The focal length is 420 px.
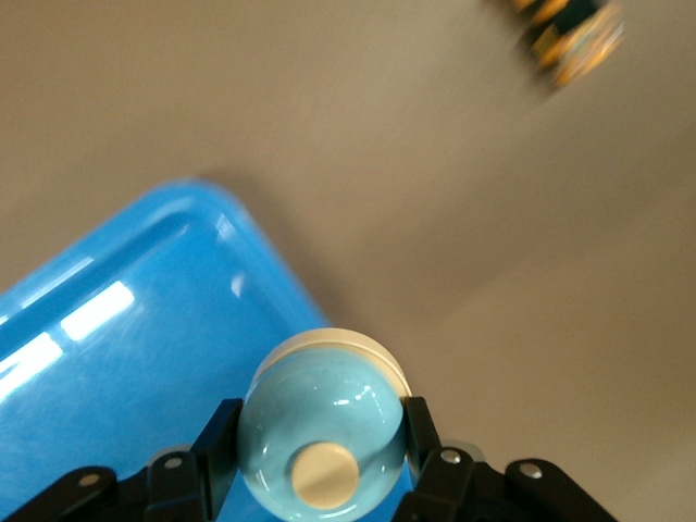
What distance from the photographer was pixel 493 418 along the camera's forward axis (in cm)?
29.1

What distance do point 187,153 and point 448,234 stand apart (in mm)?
166

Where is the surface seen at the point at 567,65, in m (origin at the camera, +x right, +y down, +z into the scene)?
(0.131, -0.120, 0.253)

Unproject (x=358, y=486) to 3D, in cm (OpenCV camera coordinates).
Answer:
(0.2, 7.1, 13.2)

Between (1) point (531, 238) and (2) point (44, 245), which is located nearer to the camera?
(2) point (44, 245)

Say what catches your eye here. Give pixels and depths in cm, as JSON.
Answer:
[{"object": "pale blue bell", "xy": [321, 419], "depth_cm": 13.2}]

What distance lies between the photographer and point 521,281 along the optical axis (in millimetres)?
280

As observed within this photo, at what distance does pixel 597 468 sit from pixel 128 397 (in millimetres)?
329

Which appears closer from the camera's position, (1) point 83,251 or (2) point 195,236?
(1) point 83,251

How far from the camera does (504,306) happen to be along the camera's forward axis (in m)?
0.281

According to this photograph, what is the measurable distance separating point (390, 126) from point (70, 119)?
7.25 inches

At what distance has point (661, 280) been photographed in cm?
29.1

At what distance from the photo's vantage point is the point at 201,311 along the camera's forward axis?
25.7 cm

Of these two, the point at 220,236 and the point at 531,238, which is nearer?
the point at 220,236

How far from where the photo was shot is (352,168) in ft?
0.844

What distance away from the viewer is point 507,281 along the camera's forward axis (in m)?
0.279

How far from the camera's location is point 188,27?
0.236 meters

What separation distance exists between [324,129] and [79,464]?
257 millimetres
